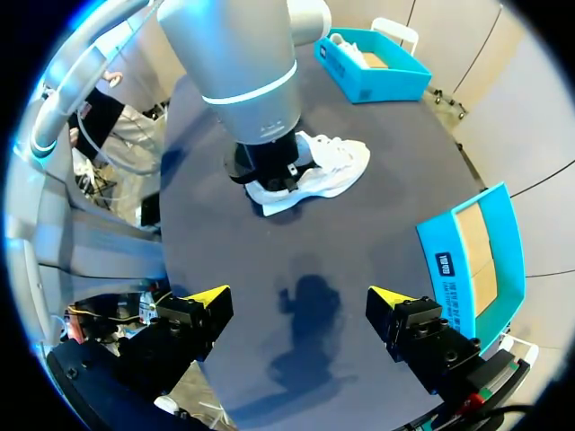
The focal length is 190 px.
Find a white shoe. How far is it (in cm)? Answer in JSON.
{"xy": [340, 159], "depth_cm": 37.0}
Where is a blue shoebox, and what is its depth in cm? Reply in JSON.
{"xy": [404, 81], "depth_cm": 40.4}
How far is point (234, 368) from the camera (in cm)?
34.3
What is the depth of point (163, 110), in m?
1.534
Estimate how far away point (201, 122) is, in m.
0.505
